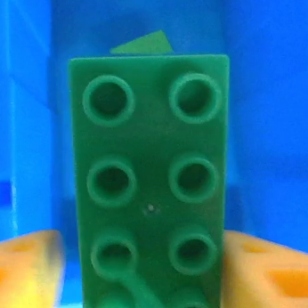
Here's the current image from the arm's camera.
Give the straight-line distance between the green eight-stud lego located at 150,188 and the tool tip. Measure in mm. No need to be exact. Leave out the unit. Answer: 25
